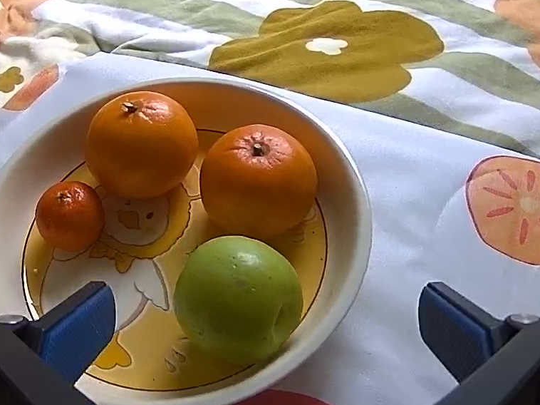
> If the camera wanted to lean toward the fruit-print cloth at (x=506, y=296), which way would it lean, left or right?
right
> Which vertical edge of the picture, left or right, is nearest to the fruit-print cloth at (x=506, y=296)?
right
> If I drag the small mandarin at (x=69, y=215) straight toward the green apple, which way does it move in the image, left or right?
right
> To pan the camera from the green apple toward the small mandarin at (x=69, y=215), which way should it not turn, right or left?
right
